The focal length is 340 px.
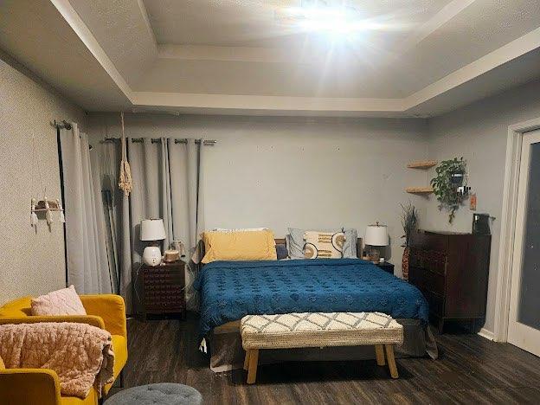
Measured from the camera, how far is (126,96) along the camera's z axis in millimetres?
3369

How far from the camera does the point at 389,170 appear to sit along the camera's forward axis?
453cm

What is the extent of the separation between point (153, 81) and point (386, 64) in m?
2.34

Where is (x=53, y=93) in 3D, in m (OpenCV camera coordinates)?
(-1.87, -0.94, 2.97)

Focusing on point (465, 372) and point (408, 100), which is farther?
point (408, 100)

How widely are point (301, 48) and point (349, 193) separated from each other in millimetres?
1966

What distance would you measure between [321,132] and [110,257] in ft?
9.66

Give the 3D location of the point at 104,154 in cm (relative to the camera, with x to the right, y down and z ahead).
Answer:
(-193, -56, 401)

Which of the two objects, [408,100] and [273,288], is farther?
[408,100]

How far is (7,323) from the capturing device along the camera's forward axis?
1807 mm

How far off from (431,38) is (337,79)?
1032 mm

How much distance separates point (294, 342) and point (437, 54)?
265 centimetres

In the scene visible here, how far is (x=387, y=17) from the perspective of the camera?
263 cm

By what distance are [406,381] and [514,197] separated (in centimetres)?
195

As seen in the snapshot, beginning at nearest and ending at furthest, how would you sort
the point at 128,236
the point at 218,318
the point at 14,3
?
the point at 14,3 → the point at 218,318 → the point at 128,236

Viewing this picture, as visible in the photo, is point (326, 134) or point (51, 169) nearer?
point (51, 169)

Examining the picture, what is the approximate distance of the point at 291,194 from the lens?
4387 millimetres

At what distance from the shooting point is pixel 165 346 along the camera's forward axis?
10.2 feet

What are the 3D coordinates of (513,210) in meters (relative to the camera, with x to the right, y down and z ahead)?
(2.25, 0.08, 3.19)

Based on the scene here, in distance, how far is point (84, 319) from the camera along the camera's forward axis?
1937 mm

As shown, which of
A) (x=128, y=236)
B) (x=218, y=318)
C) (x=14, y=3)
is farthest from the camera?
(x=128, y=236)

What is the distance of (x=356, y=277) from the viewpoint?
3.23m

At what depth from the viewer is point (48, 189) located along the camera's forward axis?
2818 mm
